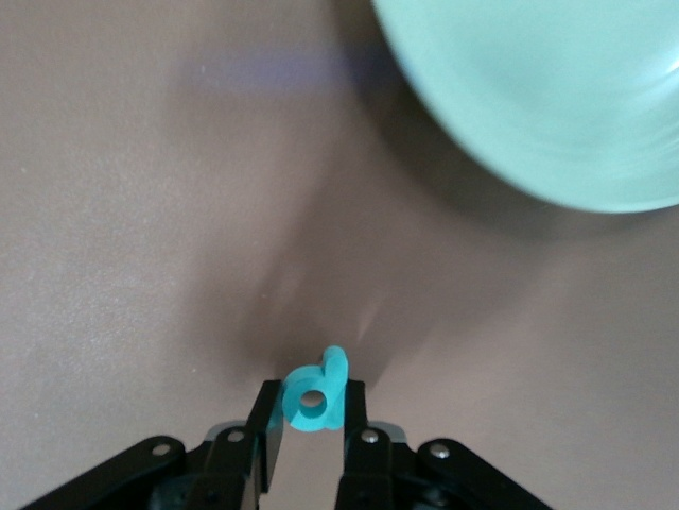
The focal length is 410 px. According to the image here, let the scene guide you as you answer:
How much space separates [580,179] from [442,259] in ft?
0.19

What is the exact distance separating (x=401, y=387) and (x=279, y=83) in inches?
5.14

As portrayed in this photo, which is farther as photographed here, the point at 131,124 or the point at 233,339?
the point at 233,339

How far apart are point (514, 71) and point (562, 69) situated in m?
0.02

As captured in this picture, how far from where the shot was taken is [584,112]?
0.16m

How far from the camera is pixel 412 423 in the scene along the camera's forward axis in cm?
18.4

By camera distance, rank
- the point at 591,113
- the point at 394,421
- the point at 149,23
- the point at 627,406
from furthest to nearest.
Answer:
the point at 627,406 > the point at 394,421 > the point at 591,113 > the point at 149,23

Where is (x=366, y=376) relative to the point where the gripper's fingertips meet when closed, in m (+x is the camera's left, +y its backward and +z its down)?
(-0.021, -0.010, -0.009)

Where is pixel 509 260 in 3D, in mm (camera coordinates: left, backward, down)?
(-70, -171, 2)

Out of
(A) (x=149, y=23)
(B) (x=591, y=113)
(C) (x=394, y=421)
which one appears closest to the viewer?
(A) (x=149, y=23)

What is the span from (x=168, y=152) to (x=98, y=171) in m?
0.02

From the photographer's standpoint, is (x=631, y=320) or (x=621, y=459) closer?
(x=631, y=320)

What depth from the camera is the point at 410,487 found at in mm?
106

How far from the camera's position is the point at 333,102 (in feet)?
0.47

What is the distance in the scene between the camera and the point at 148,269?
0.15 metres

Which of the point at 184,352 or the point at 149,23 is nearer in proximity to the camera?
the point at 149,23

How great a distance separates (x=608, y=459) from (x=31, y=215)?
27.9cm

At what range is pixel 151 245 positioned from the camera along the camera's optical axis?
0.478ft

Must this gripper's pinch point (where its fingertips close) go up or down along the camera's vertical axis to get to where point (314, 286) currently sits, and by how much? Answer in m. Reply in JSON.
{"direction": "up", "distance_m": 0.048}

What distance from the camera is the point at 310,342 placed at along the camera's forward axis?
0.543ft

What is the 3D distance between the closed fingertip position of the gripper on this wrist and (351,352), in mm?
26

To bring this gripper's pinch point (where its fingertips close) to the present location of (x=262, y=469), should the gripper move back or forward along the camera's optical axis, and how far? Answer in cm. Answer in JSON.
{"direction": "back", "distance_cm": 3.7}

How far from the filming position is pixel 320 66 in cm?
14.0

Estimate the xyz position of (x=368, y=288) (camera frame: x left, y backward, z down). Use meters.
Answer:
(-0.011, -0.164, 0.013)

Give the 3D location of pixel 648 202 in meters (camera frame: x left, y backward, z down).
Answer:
(-0.109, -0.145, -0.019)

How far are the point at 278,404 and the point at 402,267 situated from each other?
0.230ft

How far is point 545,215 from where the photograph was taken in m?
0.17
